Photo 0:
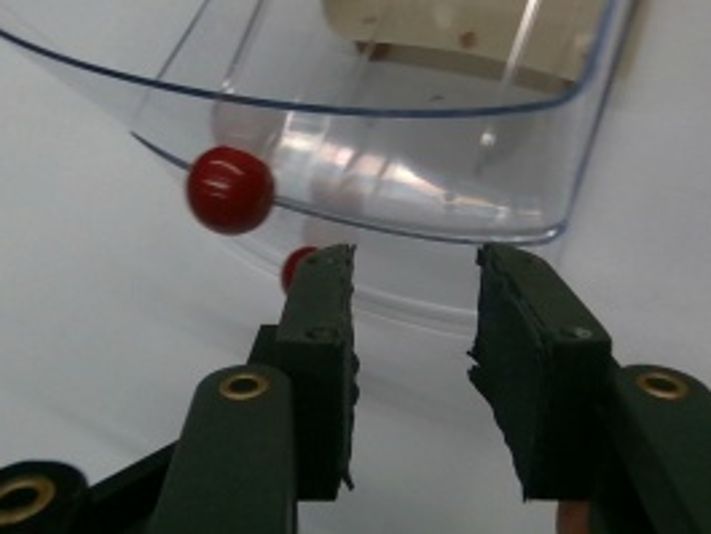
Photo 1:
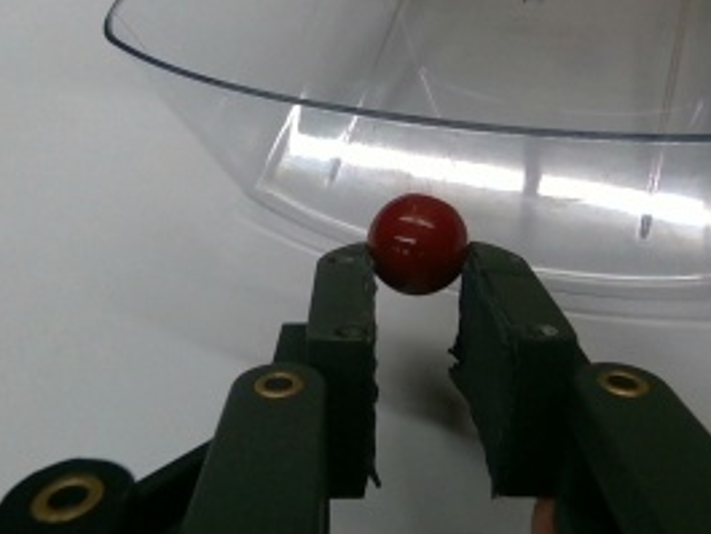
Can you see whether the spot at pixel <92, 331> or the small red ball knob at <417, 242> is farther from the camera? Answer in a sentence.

Of the spot at pixel <92, 331> and the small red ball knob at <417, 242>, the one sitting further away is the spot at pixel <92, 331>.

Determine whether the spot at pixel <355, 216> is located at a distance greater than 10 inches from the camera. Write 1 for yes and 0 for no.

0

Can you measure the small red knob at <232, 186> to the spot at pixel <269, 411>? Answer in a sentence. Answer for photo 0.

The actual distance between the small red knob at <232, 186> and the spot at pixel <269, 411> is close to 2 inches.

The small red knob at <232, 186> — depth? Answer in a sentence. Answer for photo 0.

The estimated depth of the small red knob at <232, 186> from the camera is 4 inches.

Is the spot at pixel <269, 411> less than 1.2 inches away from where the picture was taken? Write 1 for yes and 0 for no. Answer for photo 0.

0

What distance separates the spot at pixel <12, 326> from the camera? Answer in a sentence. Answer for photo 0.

Judging by eye, the spot at pixel <12, 326> is 8 inches from the camera.

